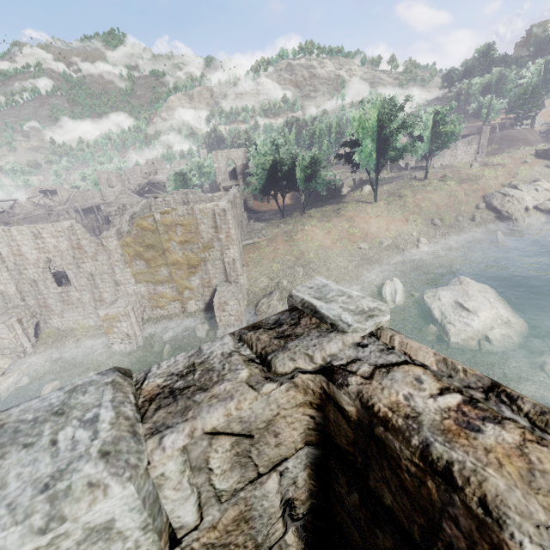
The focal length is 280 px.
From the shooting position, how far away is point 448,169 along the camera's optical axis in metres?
44.0

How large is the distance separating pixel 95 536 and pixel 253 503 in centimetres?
50

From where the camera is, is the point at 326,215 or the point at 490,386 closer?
the point at 490,386

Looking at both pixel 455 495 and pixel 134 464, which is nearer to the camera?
pixel 455 495

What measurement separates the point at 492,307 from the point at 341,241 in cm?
1656

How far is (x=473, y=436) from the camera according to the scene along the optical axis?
0.63 meters

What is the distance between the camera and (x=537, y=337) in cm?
1833

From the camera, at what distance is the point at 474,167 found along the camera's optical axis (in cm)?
4106

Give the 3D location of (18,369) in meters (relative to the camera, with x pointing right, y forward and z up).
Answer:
(-20.59, 22.08, -7.55)

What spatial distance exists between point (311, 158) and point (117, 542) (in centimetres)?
3883

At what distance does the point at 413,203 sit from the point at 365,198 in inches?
240

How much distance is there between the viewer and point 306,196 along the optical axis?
49156 mm

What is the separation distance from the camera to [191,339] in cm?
2334

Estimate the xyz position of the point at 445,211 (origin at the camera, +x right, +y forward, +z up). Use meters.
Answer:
(21.58, 34.78, 7.99)

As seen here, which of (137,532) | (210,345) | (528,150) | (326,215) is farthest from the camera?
(528,150)

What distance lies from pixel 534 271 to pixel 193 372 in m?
34.8

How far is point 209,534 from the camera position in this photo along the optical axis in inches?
33.5

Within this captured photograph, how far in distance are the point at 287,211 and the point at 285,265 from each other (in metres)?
19.8

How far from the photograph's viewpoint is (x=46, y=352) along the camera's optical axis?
2400 centimetres

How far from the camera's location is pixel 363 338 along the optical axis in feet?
3.31

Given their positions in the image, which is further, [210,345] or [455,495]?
[210,345]

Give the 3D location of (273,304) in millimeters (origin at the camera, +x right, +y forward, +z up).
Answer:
(-110, 23469, -2530)

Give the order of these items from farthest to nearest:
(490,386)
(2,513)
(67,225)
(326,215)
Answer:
(326,215) > (67,225) > (490,386) > (2,513)
